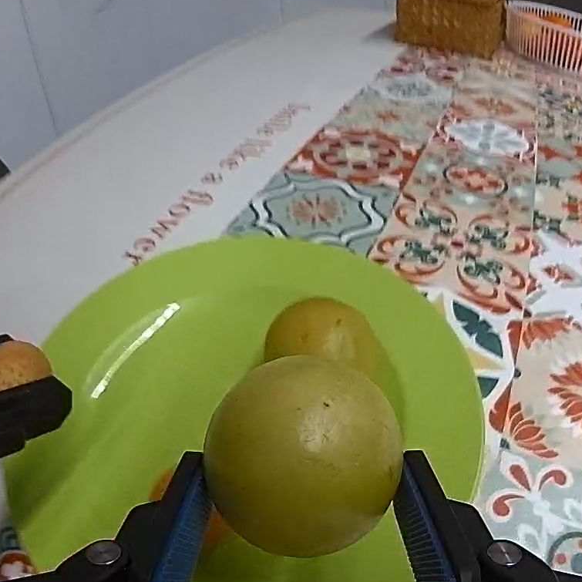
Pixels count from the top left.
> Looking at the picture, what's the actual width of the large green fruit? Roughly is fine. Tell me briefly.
About 4 cm, judging by the image.
